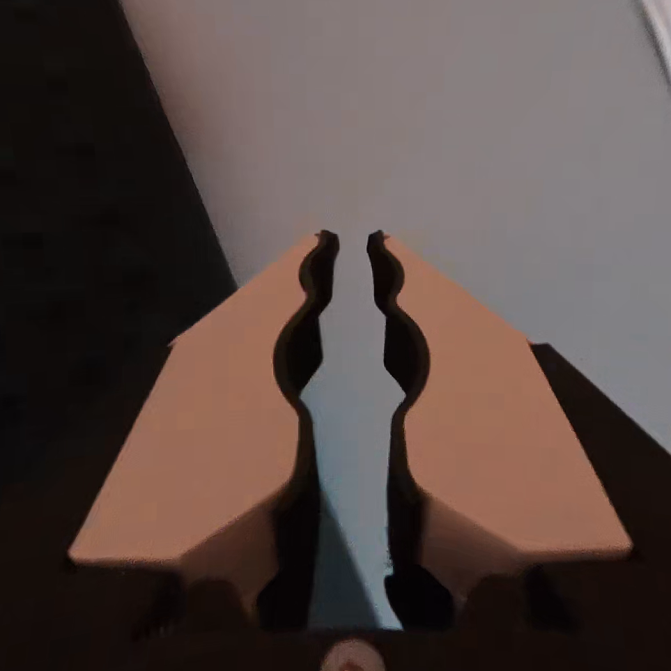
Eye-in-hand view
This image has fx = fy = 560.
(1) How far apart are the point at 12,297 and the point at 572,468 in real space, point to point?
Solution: around 0.158 metres
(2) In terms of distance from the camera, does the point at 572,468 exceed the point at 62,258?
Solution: no
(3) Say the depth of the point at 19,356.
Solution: around 0.168 metres
